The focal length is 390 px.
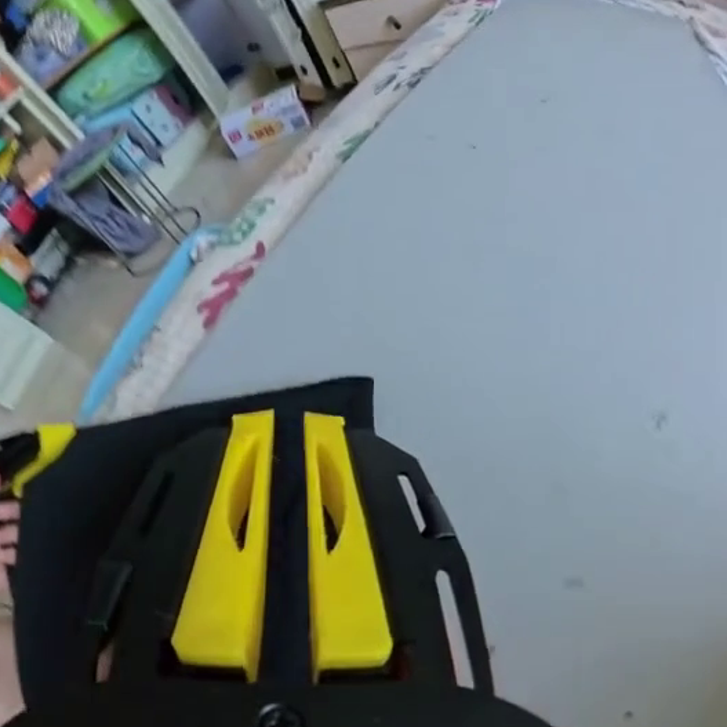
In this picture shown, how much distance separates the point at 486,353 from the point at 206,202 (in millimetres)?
2042

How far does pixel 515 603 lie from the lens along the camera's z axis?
196mm

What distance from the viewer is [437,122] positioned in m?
0.539

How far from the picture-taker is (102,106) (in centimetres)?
170.9

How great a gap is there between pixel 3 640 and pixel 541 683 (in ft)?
1.974

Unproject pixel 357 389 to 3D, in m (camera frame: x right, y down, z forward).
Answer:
(-0.004, 0.020, 0.302)

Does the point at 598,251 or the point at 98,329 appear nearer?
the point at 598,251

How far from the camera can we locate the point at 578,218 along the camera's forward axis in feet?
1.180

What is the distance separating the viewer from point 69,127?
152.9 cm

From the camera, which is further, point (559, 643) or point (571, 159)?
point (571, 159)

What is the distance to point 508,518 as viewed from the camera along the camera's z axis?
228 millimetres

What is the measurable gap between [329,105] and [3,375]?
2352mm

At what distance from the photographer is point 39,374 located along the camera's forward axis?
1686mm

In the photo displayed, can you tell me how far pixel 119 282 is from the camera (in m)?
1.815

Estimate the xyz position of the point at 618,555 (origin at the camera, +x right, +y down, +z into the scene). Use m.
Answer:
(0.162, 0.106, 0.196)

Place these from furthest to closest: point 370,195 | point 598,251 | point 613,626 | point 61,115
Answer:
point 61,115, point 370,195, point 598,251, point 613,626

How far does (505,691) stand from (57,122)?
2.607 meters

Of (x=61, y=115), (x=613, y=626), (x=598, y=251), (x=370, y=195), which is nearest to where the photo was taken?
(x=613, y=626)

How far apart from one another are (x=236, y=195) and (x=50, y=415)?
1444mm

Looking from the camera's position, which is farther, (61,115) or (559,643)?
(61,115)

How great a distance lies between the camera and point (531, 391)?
0.907ft

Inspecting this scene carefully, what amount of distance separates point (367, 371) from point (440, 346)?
2.47 inches

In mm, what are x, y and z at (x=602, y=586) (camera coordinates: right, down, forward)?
(149, 122, 188)
